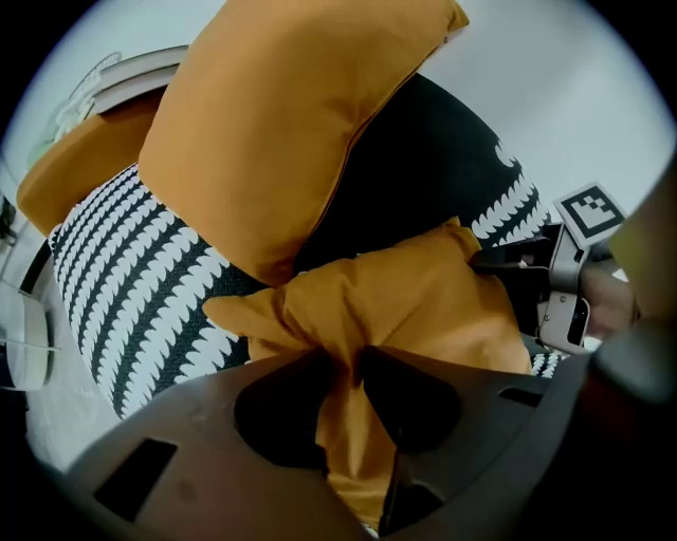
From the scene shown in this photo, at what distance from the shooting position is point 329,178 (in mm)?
143

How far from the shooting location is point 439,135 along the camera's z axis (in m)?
0.179

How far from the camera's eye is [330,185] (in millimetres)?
149

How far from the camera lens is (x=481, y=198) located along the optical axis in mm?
210
